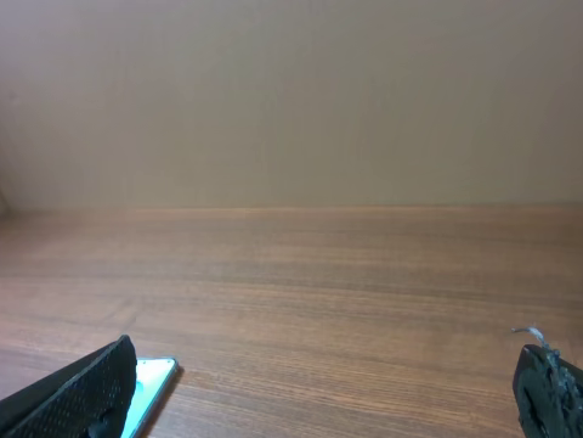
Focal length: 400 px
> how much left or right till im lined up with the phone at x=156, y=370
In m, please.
left by 0.156
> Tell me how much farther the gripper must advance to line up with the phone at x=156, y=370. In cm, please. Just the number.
19.2
